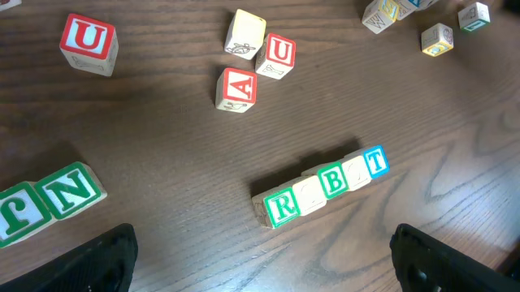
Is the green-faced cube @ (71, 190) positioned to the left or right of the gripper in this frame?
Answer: left
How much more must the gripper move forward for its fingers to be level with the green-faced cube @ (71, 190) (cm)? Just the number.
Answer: 7.2
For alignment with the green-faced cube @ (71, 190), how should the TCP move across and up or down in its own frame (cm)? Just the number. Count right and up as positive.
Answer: [-12.6, -3.0]
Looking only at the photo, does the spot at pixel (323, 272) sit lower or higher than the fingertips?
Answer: lower
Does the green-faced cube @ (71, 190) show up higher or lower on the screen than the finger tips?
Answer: higher
